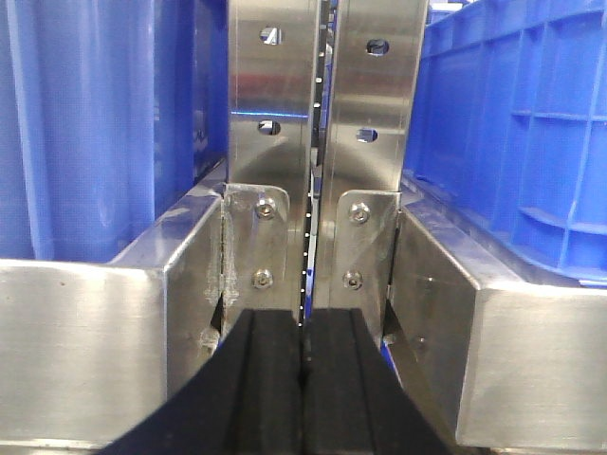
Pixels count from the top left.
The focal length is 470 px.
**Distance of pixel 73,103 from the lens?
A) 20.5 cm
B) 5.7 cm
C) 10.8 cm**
A

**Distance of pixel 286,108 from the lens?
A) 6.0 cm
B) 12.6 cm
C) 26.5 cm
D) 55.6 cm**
C

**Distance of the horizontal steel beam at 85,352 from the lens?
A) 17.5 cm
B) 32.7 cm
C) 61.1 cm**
A

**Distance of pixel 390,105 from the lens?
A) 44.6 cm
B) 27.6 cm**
B

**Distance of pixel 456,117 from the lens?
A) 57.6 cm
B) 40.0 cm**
B

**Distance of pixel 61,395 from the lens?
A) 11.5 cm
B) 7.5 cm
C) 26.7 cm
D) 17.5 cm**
D

